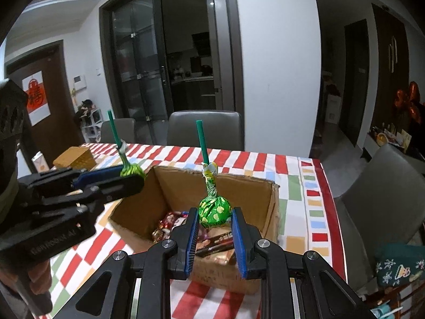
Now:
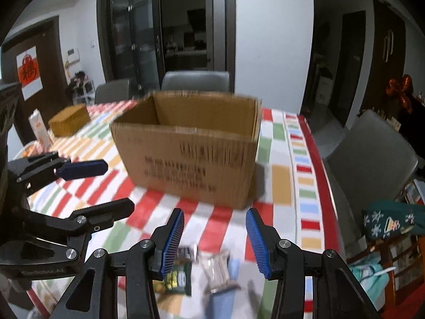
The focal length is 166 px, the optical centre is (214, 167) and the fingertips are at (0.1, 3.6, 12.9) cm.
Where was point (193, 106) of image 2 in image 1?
[201, 183]
